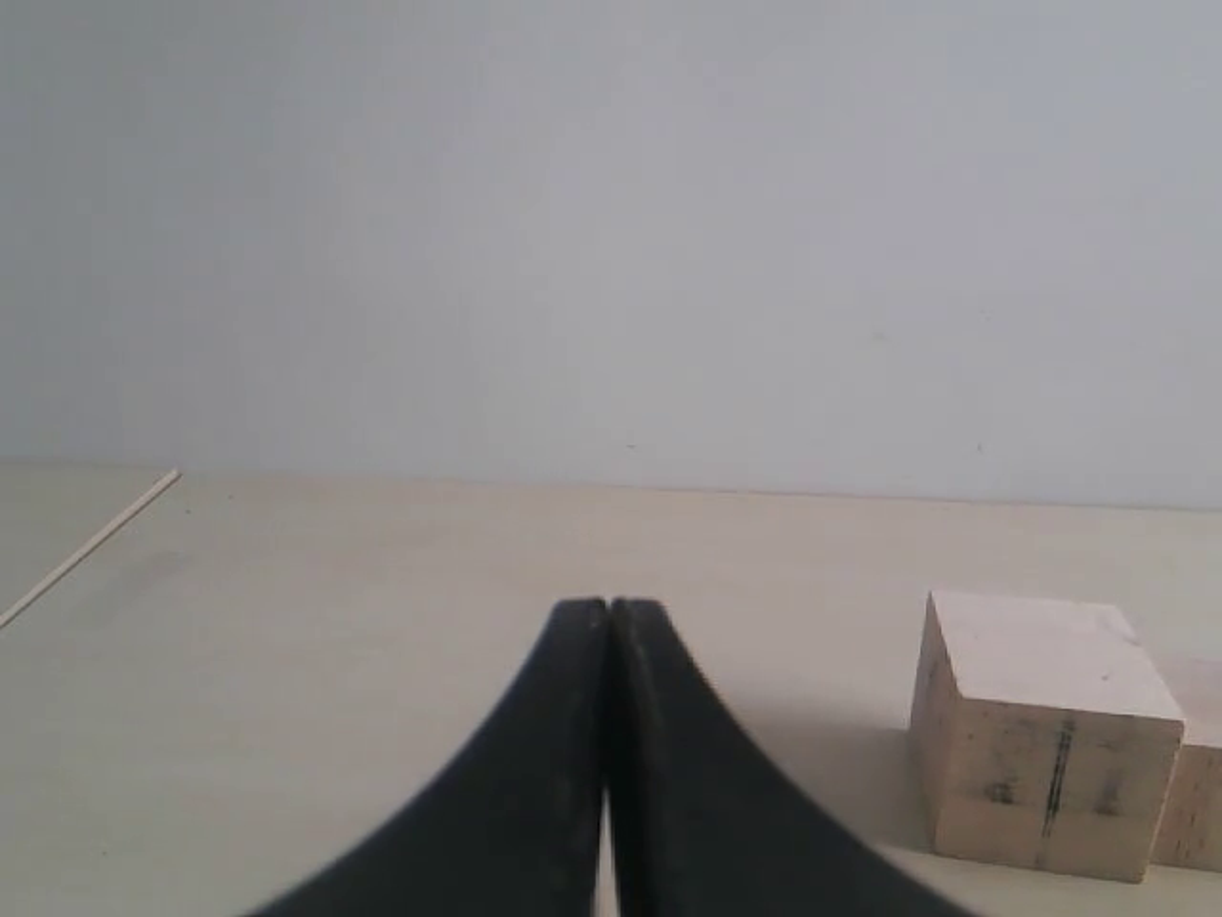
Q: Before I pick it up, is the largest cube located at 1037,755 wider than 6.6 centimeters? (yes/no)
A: Yes.
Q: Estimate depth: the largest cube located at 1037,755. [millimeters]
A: 361 millimeters.
